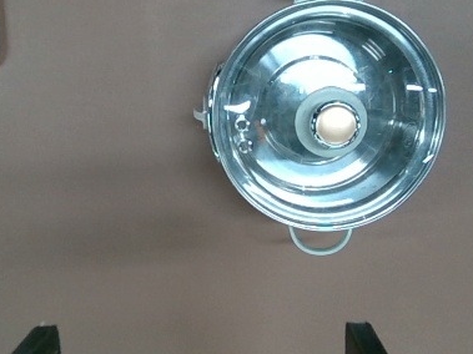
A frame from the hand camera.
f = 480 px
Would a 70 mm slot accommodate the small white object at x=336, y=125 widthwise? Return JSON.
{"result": true}
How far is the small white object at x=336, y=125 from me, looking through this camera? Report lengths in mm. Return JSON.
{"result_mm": 448}
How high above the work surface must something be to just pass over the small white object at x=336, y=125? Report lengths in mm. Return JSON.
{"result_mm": 184}
